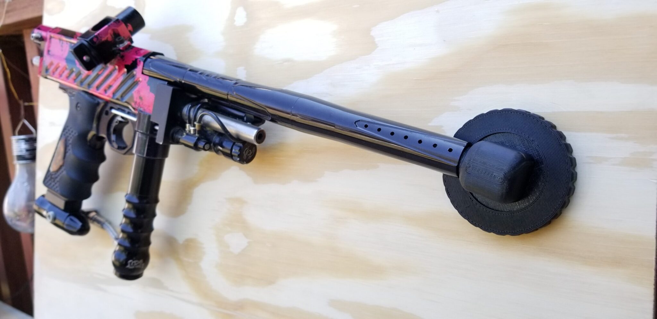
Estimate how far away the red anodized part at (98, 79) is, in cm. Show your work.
Endpoints: (39, 64), (154, 93)
Actual size ≈ 12.6 cm
Apparent size = √((154 - 39)² + (93 - 64)²) = 119 px
Focal length ≈ 440 px
Depth = focal length × actual size / apparent size = 440 × 12.6 / 119 = 46.6 cm
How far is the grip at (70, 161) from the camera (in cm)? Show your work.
Endpoints: (90, 93), (59, 227)
Actual size ≈ 15.5 cm
Apparent size = √((90 - 59)² + (227 - 93)²) = 138 px
Depth = focal length × actual size / apparent size = 440 × 15.5 / 138 = 49.4 cm
